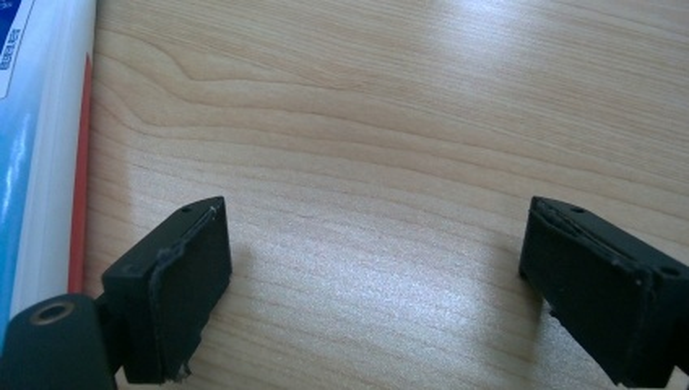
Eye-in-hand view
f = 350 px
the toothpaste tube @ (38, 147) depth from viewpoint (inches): 3.7
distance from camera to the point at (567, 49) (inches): 5.7
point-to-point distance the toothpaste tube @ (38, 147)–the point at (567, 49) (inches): 7.4
